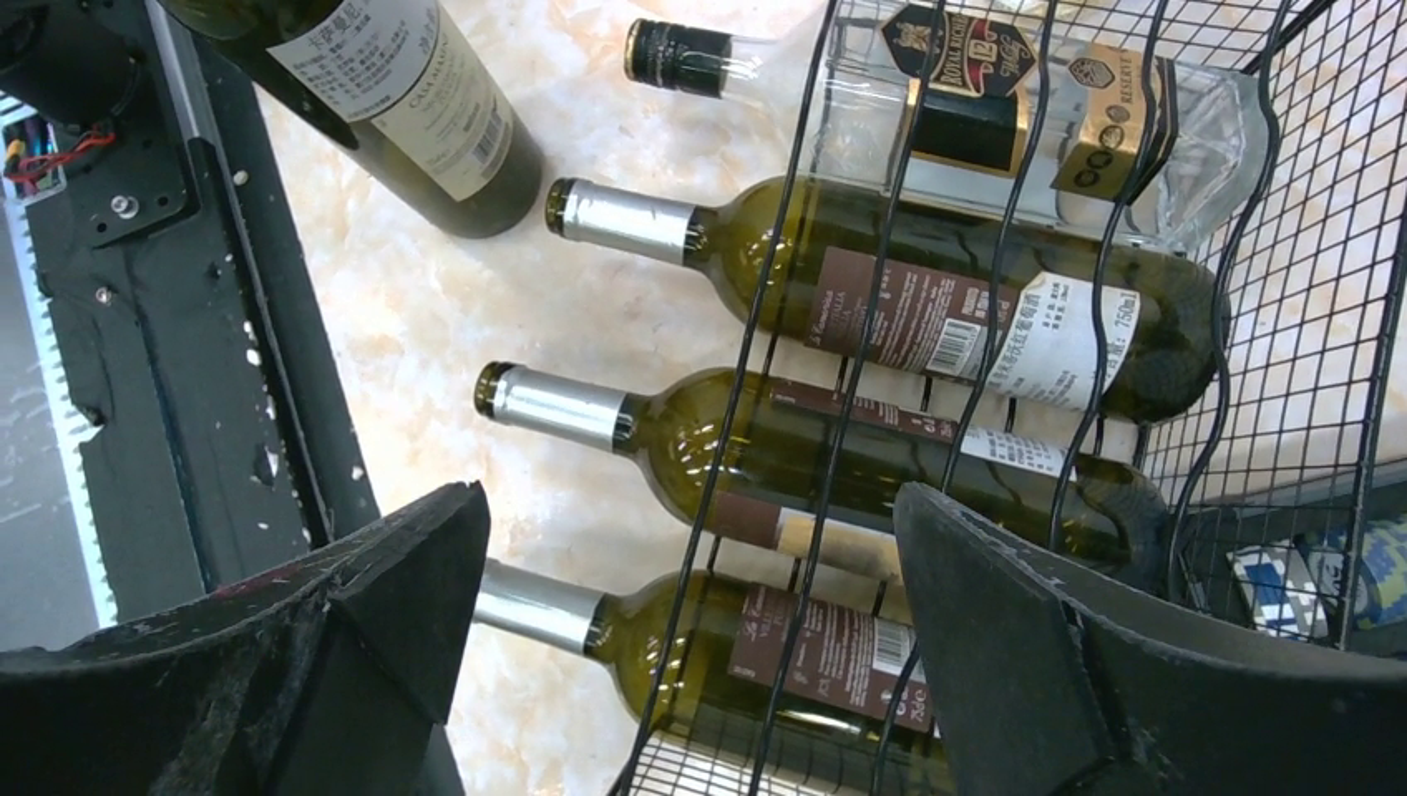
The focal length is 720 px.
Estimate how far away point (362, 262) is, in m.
0.411
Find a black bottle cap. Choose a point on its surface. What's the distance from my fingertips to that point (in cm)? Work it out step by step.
Where the fingertips would meet: at (684, 502), depth ≈ 14.9 cm
Black bottle cap: at (676, 53), depth ≈ 33.7 cm
Ahead = object depth − fingertip depth = 33.7 − 14.9 = 18.8 cm
Right of the fingertips ≈ -0.9 cm
Down from the fingertips ≈ -18.5 cm
Distance = √(ahead² + right² + down²) = √(18.8² + (-0.9)² + (-18.5)²) = 26.4 cm
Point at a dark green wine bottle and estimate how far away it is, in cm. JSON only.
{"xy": [598, 626], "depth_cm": 30.7}
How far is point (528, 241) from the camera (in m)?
0.401
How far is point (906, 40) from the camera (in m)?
0.306
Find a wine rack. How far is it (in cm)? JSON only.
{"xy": [1268, 451], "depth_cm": 34.2}
